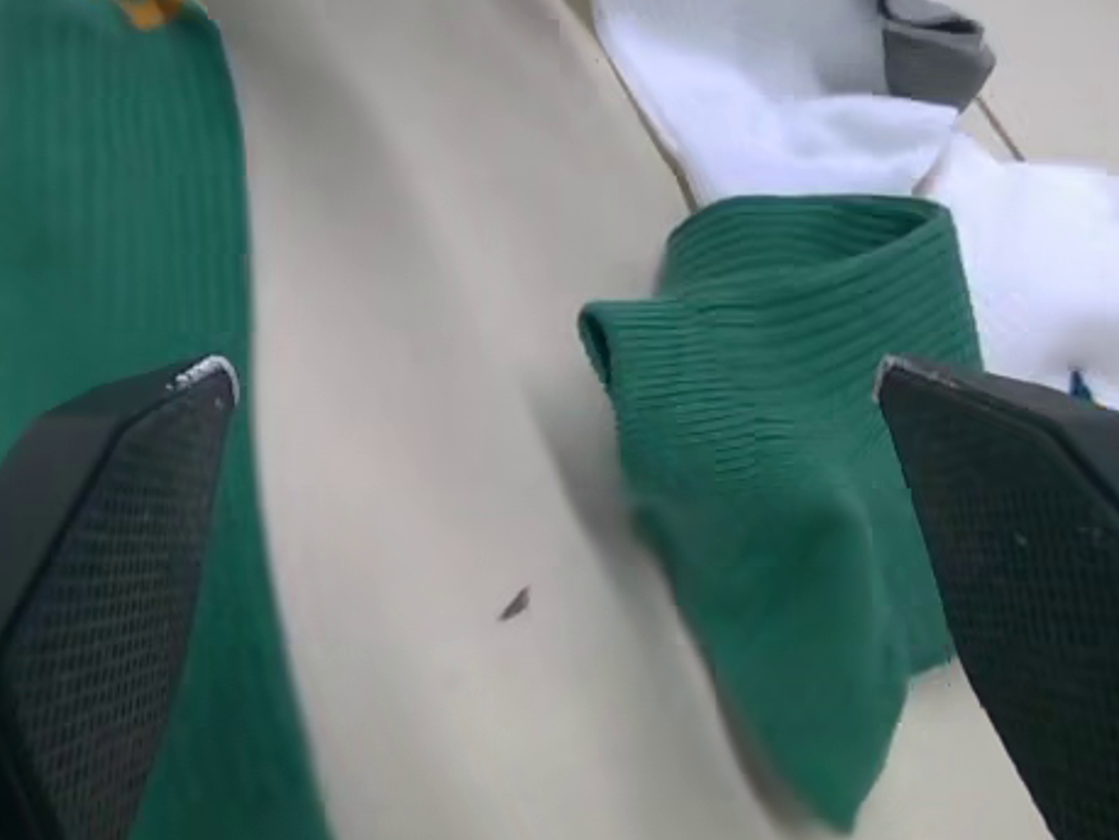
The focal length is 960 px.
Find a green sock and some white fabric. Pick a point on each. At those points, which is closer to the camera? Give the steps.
Green sock: pixel (765, 487), depth ≈ 15.9 cm
White fabric: pixel (1093, 269), depth ≈ 26.2 cm
Comparison: 15.9 < 26.2
Closer to the camera: green sock
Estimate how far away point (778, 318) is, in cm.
17.4
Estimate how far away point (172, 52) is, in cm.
19.1
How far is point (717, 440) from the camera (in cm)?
16.2
